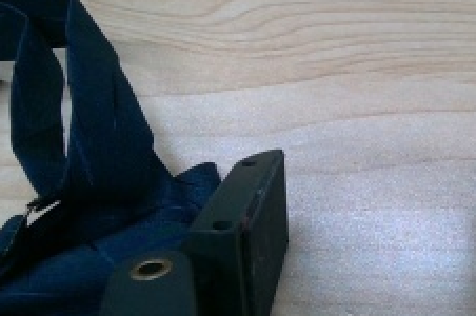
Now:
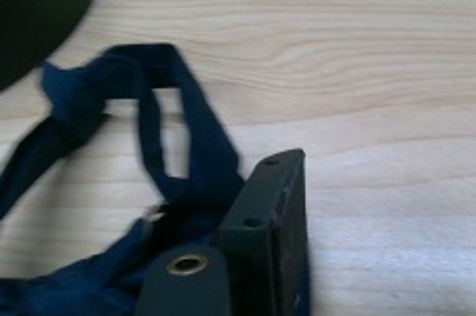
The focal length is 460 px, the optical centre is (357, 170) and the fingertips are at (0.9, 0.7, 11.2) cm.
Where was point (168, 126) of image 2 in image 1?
[68, 96]
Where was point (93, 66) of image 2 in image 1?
out of view
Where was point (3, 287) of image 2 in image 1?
out of view
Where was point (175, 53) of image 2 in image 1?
[77, 2]
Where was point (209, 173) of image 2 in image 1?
[119, 158]
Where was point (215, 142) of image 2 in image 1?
[130, 117]
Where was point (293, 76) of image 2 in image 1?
[234, 37]
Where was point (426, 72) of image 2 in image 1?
[393, 34]
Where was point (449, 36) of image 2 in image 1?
out of view
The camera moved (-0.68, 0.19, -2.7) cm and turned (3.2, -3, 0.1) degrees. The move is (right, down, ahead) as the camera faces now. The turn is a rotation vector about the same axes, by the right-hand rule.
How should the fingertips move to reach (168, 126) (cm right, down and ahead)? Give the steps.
In image 1: (68, 96)
Lens distortion: small
With the camera's turn undone = (68, 96) rotated by (-3.2, 3, -0.1) degrees = (102, 124)
Disparity in x = 102 − 168 = -66 px
Pixels from centre = 102 − 357 = -255 px
Depth = (focal length × move right − pixels from centre × move ahead) / disparity = (460 × (-0.68) − (-255) × (-2.7)) / (-66) = (-312.8 − 688.5) / (-66) = -1001.3 / (-66) = 15.2 cm
Right of the camera = (x − centre x) × depth / focal length = (168 − 357) × 15.2 / 460 = -6.2 cm
Down from the camera = (y − centre y) × depth / focal length = (126 − 170) × 15.2 / 460 = -1.5 cm
Offset = (right, down, depth) − fingertips = (-6.2, -1.5, 15.2) − (0.9, 0.7, 11.2) = (-7.1, -2.2, 4.0) cm
Between the fingers? no
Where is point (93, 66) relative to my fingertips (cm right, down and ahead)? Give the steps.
In image 1: out of view, so can't triangulate
Depth ≈ 14.6 cm
Right of the camera = (x − centre x) × depth / focal length = (93 − 357) × 14.6 / 460 = -8.4 cm
Down from the camera = (y − centre y) × depth / focal length = (66 − 170) × 14.6 / 460 = -3.3 cm
Offset = (right, down, depth) − fingertips = (-8.4, -3.3, 14.6) − (0.9, 0.7, 11.2) = (-9.3, -4.0, 3.4) cm
Between the fingers? no
